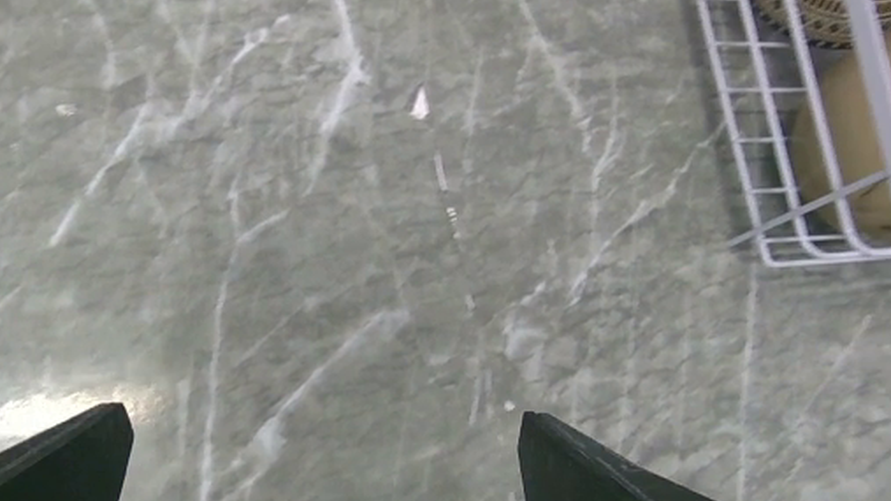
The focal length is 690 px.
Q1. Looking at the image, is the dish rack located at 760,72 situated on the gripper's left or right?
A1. Right.

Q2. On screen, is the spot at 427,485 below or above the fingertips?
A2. In the 2D image, the spot at 427,485 is below the fingertips.

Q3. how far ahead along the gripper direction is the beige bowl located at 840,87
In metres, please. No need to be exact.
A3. 0.24m or so.

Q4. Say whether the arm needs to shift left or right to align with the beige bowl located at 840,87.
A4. Right, that's it.

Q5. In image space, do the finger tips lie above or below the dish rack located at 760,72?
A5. In the photo, the finger tips are below the dish rack located at 760,72.

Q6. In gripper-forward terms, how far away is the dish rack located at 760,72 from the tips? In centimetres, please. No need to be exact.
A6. 26cm in the pointing direction.

